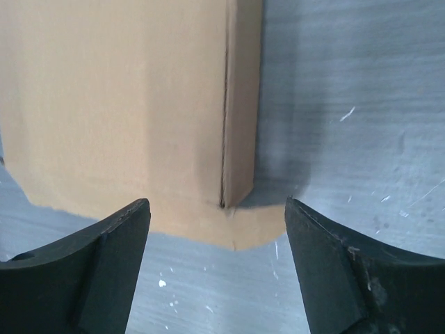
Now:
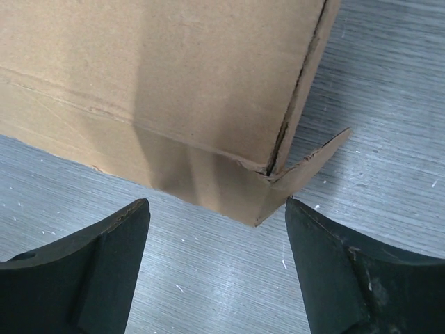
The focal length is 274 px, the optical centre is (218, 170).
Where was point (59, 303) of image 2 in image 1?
on the gripper
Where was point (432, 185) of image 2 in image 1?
[350, 199]
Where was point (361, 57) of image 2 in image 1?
[281, 130]
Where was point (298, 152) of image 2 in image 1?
[262, 192]
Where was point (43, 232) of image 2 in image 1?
hidden
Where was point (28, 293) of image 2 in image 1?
on the gripper
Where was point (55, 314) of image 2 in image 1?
on the gripper
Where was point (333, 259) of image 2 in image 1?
on the gripper
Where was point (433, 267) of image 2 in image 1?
on the gripper
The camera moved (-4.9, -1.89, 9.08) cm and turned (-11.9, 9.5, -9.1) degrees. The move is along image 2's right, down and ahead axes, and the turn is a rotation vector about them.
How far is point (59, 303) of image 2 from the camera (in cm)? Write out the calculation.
In image 1: it moves with the camera, so can't triangulate
Depth by eye ~ 6.8 cm
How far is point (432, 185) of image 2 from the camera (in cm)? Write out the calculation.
In image 1: (350, 199)
Lens distortion: small
Corrected for the turn = (350, 199) rotated by (11.9, -9.5, 9.1) degrees = (296, 158)
Shift in x = 296 - 432 = -136 px
Pixels from centre = 296 - 218 = 78 px
Depth = (focal length * move right - pixels from centre * move ahead) / shift = (274 * (-4.9) - 78 * 9.08) / (-136) = (-1342.6 - 708.24) / (-136) = -2050.84 / (-136) = 15.1 cm
